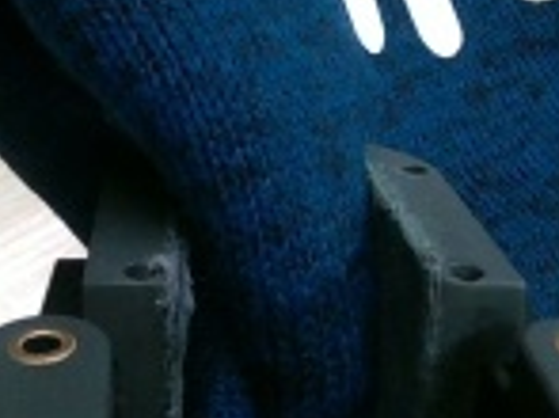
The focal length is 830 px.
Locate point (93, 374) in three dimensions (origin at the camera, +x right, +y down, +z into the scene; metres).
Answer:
(-0.015, 0.013, 0.067)

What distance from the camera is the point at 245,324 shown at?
8.8 centimetres

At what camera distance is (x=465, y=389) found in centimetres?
8.0

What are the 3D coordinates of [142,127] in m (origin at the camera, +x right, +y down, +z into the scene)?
(-0.014, -0.008, 0.083)

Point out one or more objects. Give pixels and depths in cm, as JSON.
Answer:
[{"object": "blue knit", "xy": [454, 47], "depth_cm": 13.8}]

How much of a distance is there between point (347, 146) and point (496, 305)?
0.027 meters

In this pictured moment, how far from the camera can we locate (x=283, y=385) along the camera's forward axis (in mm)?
89

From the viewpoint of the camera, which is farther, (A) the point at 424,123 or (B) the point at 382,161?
(A) the point at 424,123

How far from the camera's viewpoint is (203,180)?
8.4 cm

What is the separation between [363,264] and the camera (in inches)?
3.65

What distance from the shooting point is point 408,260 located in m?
0.083

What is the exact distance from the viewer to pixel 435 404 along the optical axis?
0.081 metres

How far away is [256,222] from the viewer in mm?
86

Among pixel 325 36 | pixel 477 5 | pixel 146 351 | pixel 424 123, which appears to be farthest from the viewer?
pixel 477 5

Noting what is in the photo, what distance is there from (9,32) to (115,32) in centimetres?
2.5

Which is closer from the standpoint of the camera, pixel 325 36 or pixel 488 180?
pixel 325 36

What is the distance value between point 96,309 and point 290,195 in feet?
0.079

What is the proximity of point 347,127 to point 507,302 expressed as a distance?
3.0 centimetres
